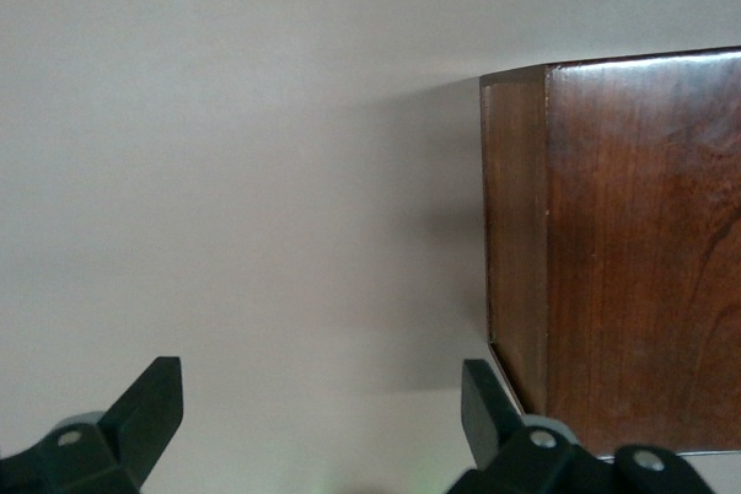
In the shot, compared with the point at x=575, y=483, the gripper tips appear higher.
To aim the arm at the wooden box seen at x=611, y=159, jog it 21.0 centimeters to the right and 7.9 centimeters up.
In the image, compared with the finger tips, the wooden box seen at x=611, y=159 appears higher.
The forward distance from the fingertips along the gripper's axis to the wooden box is 20.8 centimeters.
